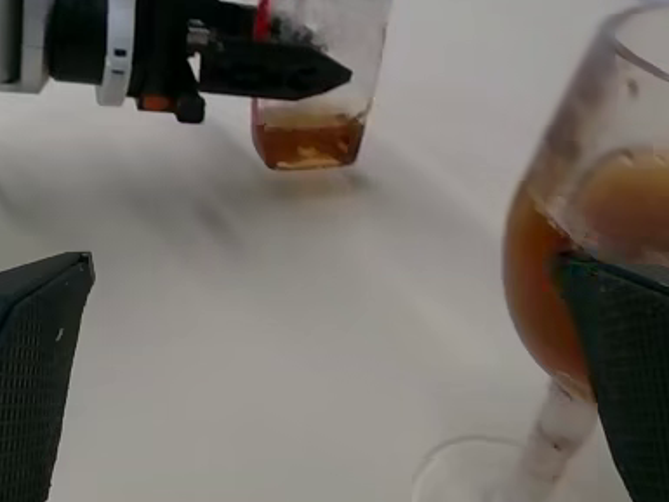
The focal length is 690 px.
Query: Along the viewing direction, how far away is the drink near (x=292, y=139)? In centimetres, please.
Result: I'd estimate 37.3 cm.
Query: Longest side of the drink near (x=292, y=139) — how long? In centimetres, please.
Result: Maybe 6.1 cm.
